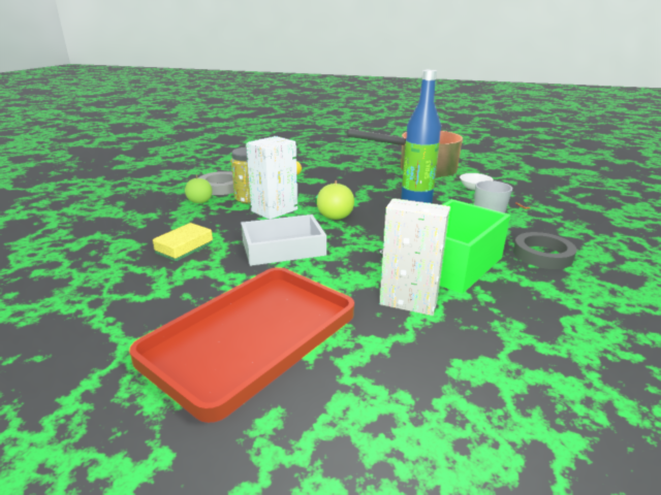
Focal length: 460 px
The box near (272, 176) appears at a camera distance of 97.9 cm.
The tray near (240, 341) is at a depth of 63.3 cm.
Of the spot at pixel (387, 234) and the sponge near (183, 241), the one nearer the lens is the spot at pixel (387, 234).
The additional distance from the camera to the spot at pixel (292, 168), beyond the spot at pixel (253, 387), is 47.1 cm.
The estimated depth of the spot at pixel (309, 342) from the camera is 61.1 cm.
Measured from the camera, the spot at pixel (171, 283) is 77.4 cm away.
